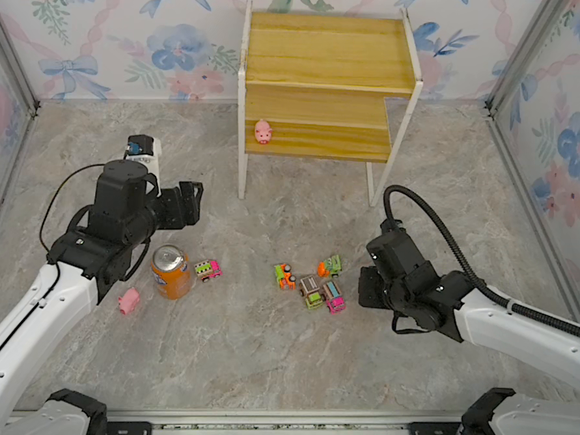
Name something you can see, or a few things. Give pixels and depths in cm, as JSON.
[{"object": "pink pig toy", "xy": [131, 298], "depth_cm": 90.1}, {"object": "pink green toy truck", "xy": [206, 269], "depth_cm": 91.7}, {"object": "grey green toy truck", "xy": [312, 292], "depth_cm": 88.8}, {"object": "orange soda can", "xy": [170, 271], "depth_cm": 83.6}, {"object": "wooden two-tier shelf", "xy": [343, 87], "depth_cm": 79.7}]
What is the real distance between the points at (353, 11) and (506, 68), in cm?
42.3
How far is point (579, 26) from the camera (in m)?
0.984
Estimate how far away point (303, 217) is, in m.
1.027
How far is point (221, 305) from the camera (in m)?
0.909
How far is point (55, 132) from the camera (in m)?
1.175
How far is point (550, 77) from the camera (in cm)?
107.3
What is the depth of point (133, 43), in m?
1.136
